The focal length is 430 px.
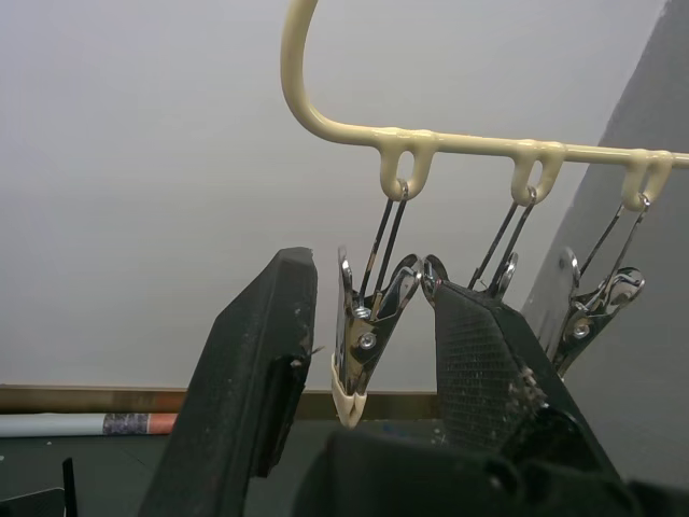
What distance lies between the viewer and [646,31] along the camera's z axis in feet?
2.537

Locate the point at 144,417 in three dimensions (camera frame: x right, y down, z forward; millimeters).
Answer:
(-412, 336, 885)

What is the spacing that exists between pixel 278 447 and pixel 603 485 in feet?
0.152

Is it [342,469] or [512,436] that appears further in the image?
[512,436]

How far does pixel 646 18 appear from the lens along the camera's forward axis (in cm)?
76.4

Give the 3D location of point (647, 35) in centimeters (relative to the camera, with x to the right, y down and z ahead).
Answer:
(56.8, -41.1, 77.8)

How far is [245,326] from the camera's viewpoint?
6.9cm

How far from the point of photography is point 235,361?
0.065 meters

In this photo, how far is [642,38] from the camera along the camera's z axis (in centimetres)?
77.6

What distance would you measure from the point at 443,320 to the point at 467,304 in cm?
1.2

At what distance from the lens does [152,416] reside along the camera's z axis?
2.917 ft

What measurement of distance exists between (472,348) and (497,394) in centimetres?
1.3

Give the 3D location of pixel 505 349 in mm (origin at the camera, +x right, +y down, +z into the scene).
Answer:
(28, 16, 72)

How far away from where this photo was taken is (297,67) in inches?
5.52

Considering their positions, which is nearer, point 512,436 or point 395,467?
point 395,467

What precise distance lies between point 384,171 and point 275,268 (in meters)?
0.100

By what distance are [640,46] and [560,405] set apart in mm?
984

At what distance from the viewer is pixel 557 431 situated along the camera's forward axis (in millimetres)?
61

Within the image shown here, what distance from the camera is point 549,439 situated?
2.39 inches
